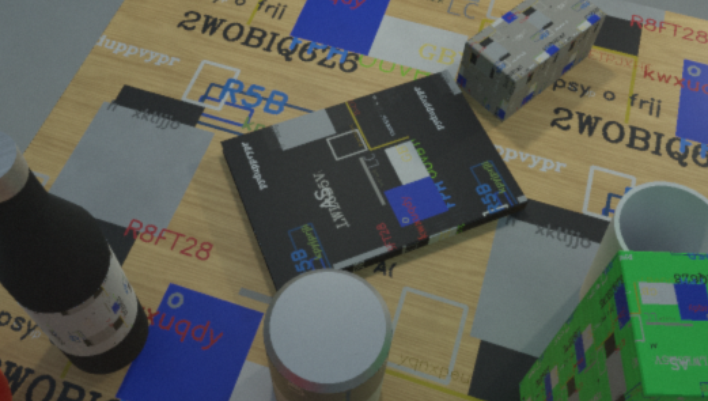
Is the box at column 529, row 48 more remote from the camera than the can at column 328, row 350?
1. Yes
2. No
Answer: 1.
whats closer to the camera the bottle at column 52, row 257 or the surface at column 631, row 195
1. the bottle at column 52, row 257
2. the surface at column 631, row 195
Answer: 1.
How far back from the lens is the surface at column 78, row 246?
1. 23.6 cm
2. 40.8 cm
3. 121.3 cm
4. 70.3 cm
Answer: 2.
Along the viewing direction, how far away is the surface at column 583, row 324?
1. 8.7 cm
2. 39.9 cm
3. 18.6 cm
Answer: 2.
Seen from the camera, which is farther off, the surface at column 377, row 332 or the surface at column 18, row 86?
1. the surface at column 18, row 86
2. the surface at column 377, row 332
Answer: 1.
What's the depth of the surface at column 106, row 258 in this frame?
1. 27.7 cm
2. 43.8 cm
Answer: 2.
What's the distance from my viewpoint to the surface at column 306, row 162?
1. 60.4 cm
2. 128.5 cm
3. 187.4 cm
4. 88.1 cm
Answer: 1.
